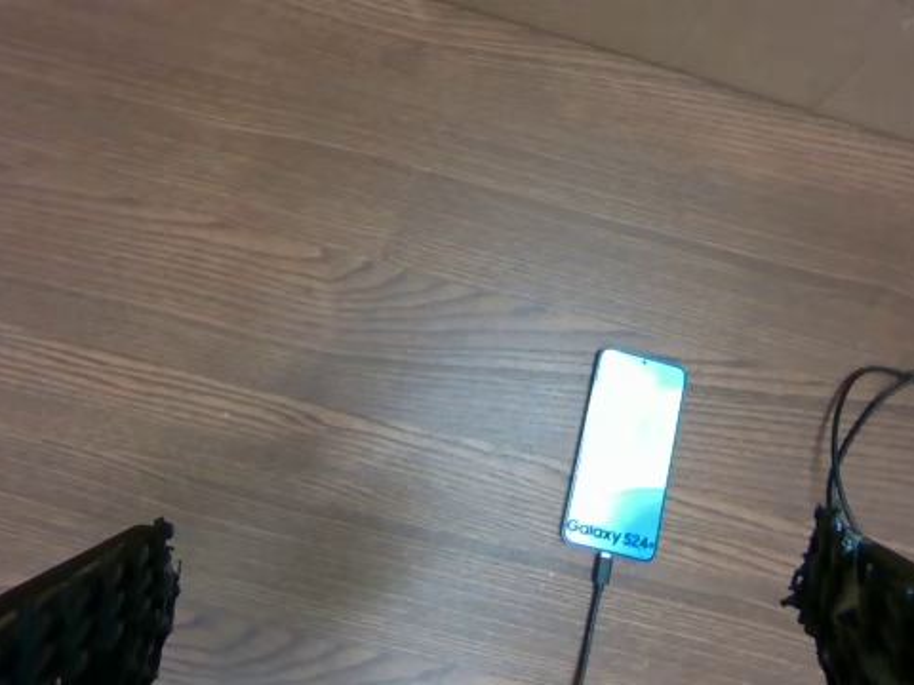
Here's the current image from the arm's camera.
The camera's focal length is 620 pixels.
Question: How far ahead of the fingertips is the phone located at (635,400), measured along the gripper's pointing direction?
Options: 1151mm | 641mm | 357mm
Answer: 357mm

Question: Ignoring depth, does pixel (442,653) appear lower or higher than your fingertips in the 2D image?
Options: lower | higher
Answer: lower

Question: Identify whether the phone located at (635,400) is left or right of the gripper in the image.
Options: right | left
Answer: right

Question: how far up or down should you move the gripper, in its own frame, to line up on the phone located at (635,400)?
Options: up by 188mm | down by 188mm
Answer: down by 188mm

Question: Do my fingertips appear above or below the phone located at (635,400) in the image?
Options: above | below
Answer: below

